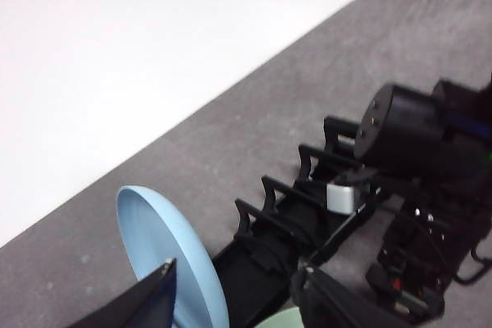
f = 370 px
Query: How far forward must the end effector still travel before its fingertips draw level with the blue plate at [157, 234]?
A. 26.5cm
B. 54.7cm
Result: A
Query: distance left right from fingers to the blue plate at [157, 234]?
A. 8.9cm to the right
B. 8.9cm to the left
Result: B
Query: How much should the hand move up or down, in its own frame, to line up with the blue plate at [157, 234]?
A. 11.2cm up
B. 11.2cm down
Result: B
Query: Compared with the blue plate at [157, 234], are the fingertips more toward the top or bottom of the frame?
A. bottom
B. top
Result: A
